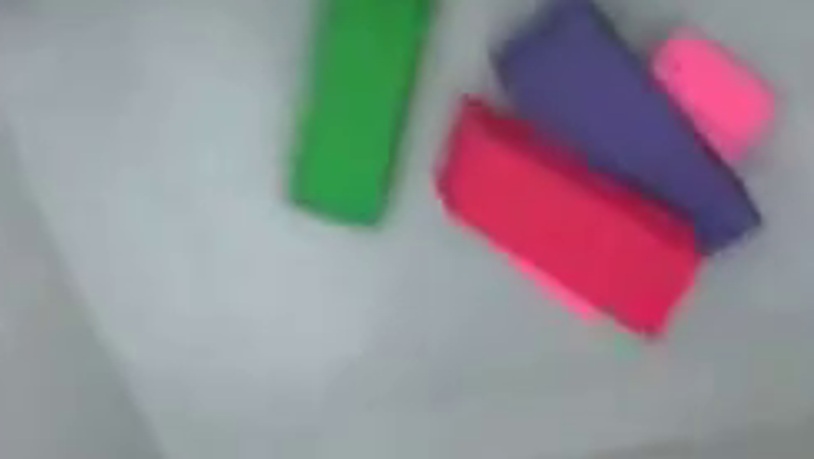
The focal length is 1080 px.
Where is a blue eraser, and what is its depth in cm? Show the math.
Pixel: (583, 91)
Endpoints: (530, 25), (714, 252)
Size in the image = √((714 − 530)² + (252 − 25)²) = 292 px
Real size ≈ 4.9 cm
Depth = focal length × real size / size in the image = 1080 × 4.9 / 292 = 18.1 cm
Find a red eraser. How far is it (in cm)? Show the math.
Pixel: (593, 237)
Endpoints: (447, 152), (680, 294)
Size in the image = √((680 − 447)² + (294 − 152)²) = 273 px
Real size ≈ 4.6 cm
Depth = focal length × real size / size in the image = 1080 × 4.6 / 273 = 18.2 cm
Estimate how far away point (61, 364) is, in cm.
23.6
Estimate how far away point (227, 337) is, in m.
0.23
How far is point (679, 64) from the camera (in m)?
0.17
